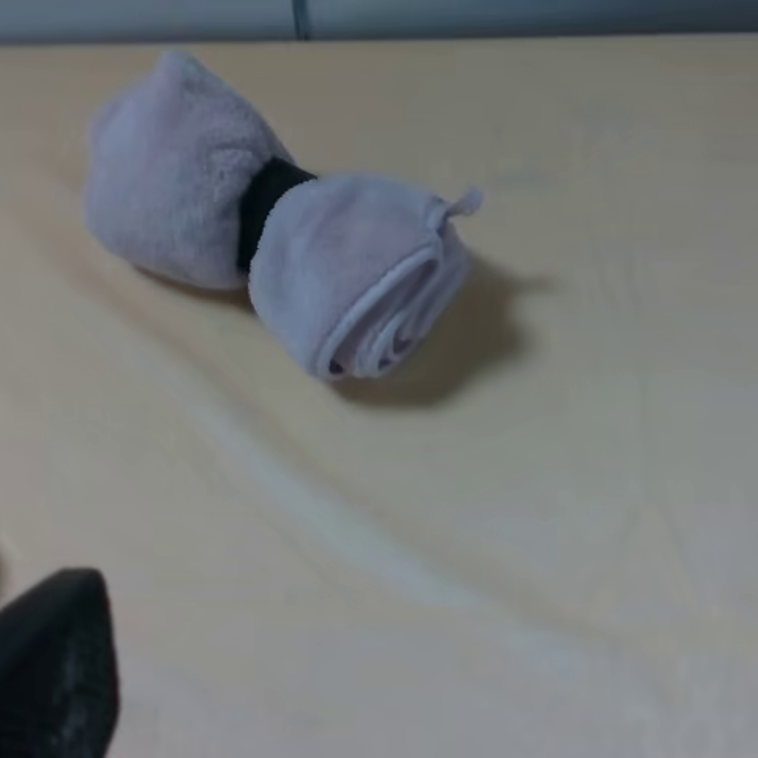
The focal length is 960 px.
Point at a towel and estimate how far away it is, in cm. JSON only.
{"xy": [352, 261], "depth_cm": 40.8}
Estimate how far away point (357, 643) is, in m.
0.413
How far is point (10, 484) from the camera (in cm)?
43.5
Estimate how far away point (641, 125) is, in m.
0.549
